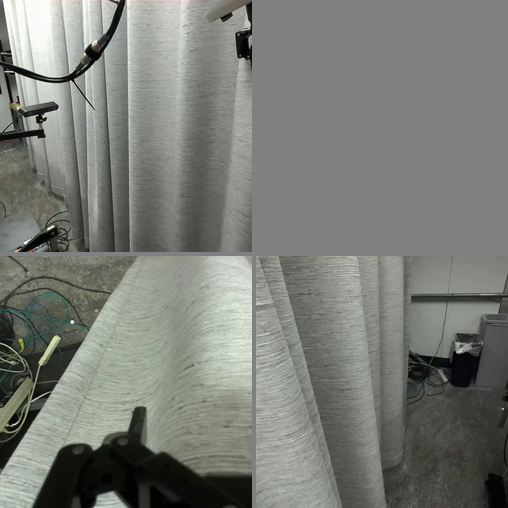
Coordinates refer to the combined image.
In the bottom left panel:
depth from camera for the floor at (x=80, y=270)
1403 mm
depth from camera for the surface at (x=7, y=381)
1962 mm
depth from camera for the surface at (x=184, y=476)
85 mm
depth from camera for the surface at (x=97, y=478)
115 mm
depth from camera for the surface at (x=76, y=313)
1566 mm
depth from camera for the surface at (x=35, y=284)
1514 mm
